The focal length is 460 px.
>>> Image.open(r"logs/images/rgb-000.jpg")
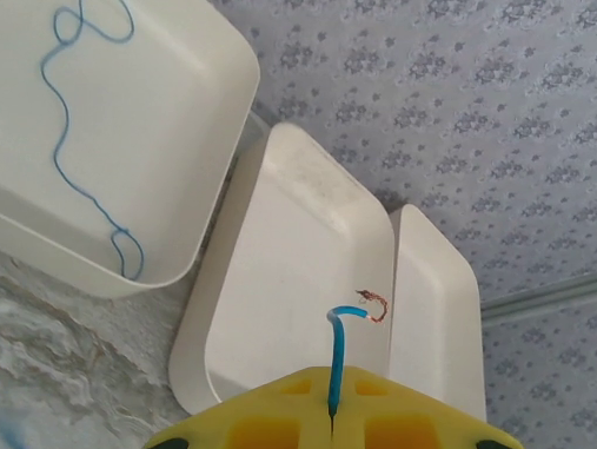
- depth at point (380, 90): 63.6 cm
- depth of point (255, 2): 56.7 cm
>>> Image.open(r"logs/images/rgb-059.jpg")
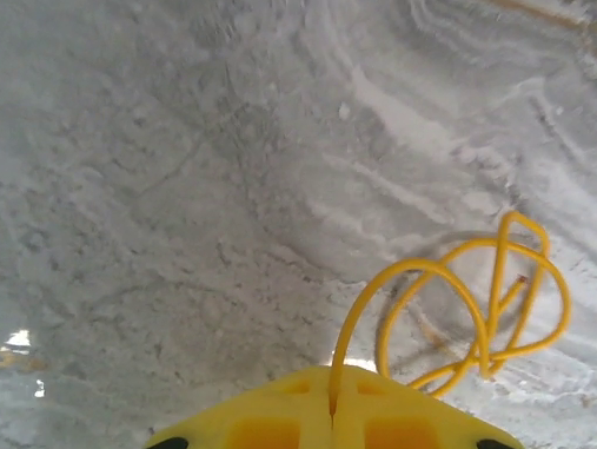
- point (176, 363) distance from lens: 9.3 cm
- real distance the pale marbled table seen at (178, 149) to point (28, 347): 4.4 cm
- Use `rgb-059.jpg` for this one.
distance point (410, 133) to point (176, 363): 6.6 cm
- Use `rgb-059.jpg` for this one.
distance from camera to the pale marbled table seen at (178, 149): 8.4 cm
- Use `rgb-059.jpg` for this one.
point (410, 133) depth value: 9.4 cm
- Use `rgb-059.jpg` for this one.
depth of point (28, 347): 8.5 cm
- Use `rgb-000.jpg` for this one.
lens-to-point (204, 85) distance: 59.7 cm
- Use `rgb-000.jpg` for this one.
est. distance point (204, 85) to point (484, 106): 38.1 cm
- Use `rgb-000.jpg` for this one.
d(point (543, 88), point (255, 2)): 39.1 cm
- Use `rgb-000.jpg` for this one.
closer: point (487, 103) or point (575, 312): Point (487, 103)
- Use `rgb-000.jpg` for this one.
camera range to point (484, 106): 62.7 cm
